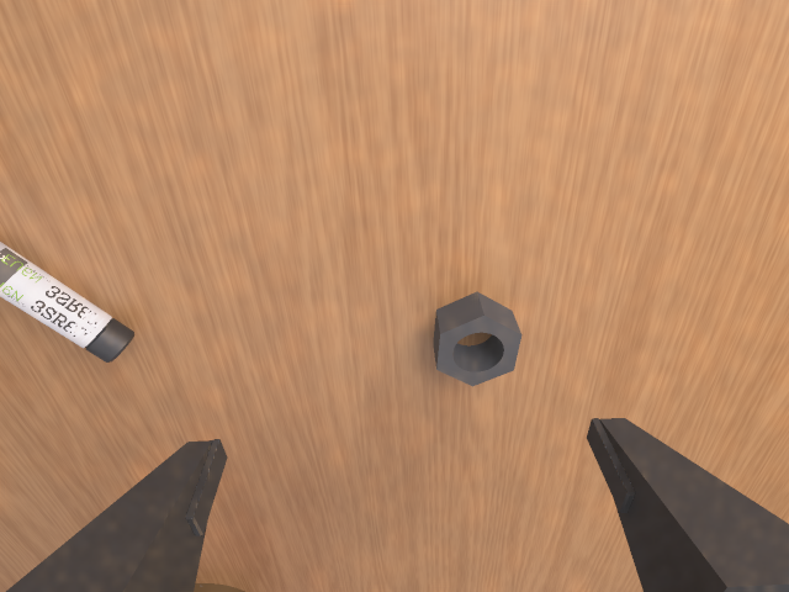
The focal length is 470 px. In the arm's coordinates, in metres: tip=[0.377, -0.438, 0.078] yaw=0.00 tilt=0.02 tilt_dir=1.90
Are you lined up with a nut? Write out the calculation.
Nut: at (482, 354)
Where the gripper would land: (399, 307)
Offset right in the image ≈ 0.035 m
Offset up in the image ≈ -0.022 m
Image right, in the arm's axes = (cos(yaw), sin(yaw)) = (cos(0.00), sin(0.00)) = (1.000, 0.000)
Image up, in the arm's axes = (-sin(yaw), cos(yaw)) = (0.000, 1.000)
Move = offset right × image right + offset up × image up = 0.035 × (1.000, 0.000) + (-0.022) × (0.000, 1.000) = (0.035, -0.022) m
Target = tip + move = (0.377, -0.438) + (0.035, -0.022) = (0.412, -0.460) m
Length of the move = √(0.035² + (-0.022)²) = 0.041 m
Lined up (within 0.02 m)? 0.041 ≥ 0.02, so no
